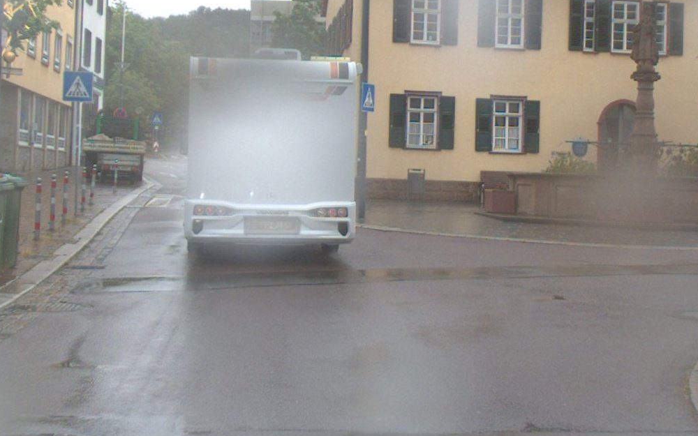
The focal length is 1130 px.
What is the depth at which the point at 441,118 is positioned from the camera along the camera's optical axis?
34.3 m

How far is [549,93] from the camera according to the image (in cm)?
3455

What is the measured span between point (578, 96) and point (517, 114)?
2013 millimetres

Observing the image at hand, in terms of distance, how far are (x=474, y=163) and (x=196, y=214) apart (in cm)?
2082

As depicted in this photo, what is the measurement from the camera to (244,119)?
14.4 meters

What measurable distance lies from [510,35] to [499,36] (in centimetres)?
38

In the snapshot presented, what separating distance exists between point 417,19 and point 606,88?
25.2 feet

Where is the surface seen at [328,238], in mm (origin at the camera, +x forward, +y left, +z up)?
(14567, 261, -243)

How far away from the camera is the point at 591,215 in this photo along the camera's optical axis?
24.0 meters

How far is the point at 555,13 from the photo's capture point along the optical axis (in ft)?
113

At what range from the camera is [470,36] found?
112 feet

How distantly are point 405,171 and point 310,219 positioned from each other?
64.8ft

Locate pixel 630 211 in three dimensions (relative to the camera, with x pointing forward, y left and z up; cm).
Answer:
(2276, -572, 12)

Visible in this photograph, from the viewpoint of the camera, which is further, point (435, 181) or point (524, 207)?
point (435, 181)

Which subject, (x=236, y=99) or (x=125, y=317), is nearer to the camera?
(x=125, y=317)

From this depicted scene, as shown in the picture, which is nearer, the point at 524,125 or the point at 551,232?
the point at 551,232

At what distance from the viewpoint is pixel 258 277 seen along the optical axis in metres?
14.5

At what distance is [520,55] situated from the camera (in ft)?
113

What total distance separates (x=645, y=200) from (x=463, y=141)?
12022mm

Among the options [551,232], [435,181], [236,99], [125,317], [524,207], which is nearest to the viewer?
[125,317]

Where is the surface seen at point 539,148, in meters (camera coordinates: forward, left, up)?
(34.48, -5.88, 2.03)

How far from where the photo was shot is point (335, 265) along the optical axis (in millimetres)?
14753

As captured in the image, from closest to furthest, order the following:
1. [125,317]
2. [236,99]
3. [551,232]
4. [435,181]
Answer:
[125,317] → [236,99] → [551,232] → [435,181]
